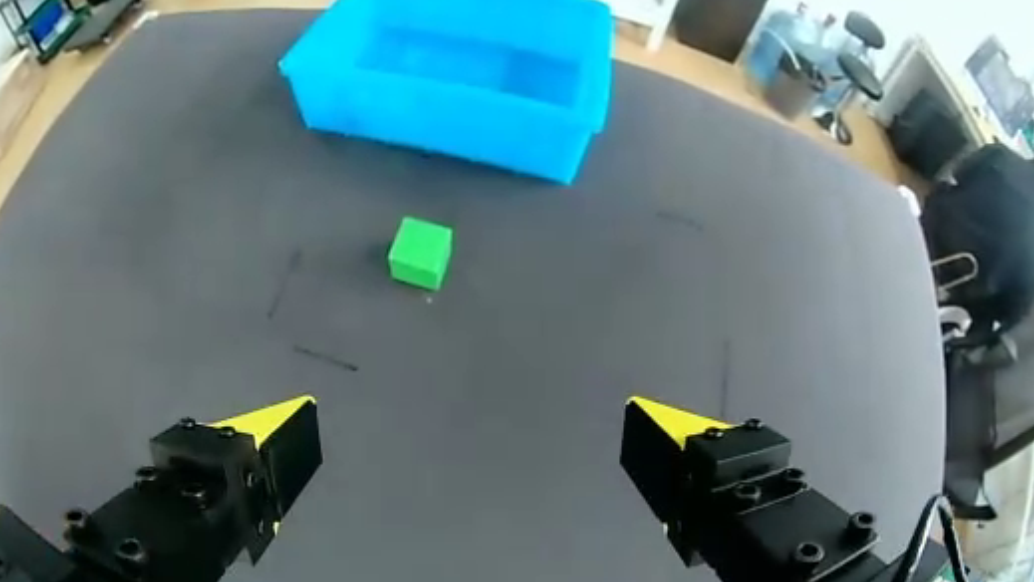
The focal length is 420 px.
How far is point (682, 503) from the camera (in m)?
0.07
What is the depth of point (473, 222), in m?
0.29
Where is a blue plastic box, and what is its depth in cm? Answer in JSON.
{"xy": [431, 124], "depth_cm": 28.0}
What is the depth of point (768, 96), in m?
1.49
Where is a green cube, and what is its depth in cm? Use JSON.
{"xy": [423, 250], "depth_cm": 24.3}
